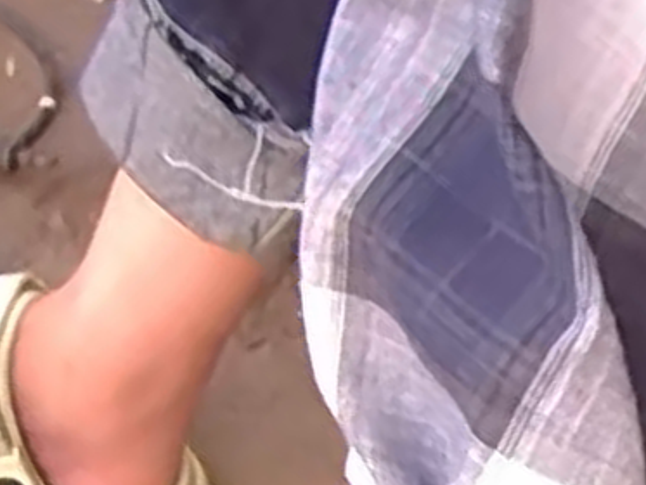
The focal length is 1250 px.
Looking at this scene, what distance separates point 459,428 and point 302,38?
13.7 cm

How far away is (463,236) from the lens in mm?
316

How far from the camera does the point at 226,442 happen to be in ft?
2.06

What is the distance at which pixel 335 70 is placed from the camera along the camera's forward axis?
342mm

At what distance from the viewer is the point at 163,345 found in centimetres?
49.1

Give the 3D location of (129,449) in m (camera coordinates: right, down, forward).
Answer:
(-0.082, 0.087, 0.528)

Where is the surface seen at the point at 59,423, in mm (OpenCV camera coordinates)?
(-108, 74, 509)

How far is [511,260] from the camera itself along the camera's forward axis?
12.20 inches

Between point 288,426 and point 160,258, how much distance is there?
21.1 cm

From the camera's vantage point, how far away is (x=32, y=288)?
521mm

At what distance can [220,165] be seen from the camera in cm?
42.7

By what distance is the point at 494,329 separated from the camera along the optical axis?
0.983ft

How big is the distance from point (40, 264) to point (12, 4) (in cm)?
26.8

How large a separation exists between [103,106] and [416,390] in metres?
0.17

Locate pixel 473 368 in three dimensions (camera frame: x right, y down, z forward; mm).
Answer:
(35, 29, 297)

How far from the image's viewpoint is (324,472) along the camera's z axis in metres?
0.64
